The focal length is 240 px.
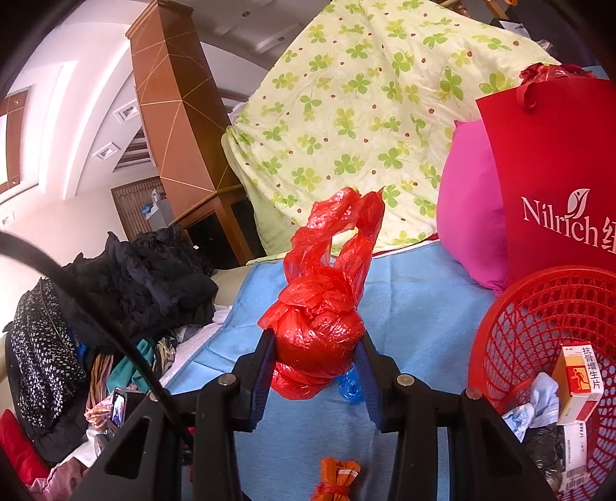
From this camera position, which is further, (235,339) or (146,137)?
(146,137)

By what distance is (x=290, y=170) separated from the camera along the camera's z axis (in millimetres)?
1003

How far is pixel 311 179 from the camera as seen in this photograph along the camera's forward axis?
983mm

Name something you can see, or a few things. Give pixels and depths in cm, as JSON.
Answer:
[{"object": "knotted red plastic bag", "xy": [320, 323], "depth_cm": 10.6}]

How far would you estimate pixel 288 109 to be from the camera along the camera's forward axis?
0.91m

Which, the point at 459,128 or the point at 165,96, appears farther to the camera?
the point at 165,96

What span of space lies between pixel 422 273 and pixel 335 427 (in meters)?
0.40

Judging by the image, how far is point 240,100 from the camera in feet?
10.52

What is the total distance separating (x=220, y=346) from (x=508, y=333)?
0.62m

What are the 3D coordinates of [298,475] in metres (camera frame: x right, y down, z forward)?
(-0.016, 0.238, 0.201)

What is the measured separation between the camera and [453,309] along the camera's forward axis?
355 mm

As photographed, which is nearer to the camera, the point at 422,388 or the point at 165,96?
the point at 422,388

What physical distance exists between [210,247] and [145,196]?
3772 millimetres

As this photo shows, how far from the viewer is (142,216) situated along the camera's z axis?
3522mm

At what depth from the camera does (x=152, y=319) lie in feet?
2.06

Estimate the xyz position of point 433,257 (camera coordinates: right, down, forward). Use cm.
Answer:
(32.3, -3.8, 57.2)

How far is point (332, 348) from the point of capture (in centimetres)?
10.3

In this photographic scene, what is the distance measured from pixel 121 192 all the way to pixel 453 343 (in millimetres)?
5042
